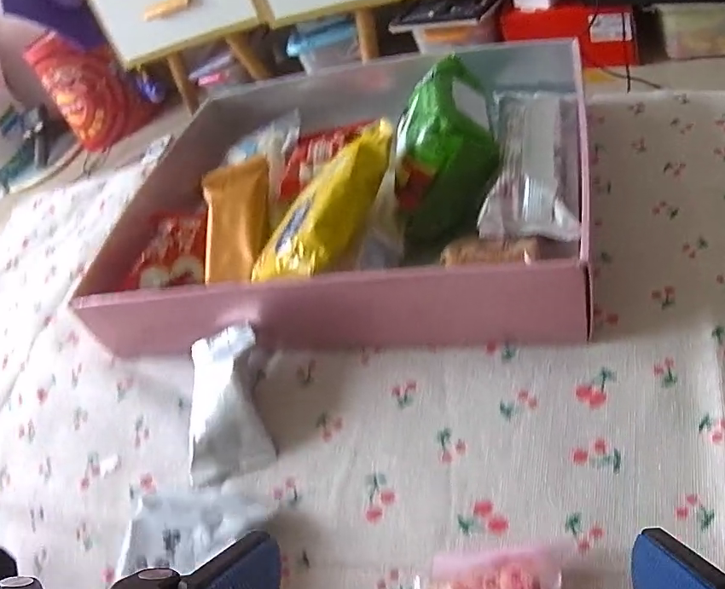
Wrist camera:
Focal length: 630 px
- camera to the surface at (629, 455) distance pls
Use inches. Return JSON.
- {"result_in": 7.8}
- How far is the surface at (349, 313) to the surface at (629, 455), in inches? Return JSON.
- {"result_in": 4.8}
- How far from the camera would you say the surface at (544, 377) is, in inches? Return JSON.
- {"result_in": 9.2}
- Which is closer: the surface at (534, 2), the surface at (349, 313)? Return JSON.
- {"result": "surface at (349, 313)"}
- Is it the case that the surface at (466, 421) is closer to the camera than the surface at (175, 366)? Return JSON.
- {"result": true}
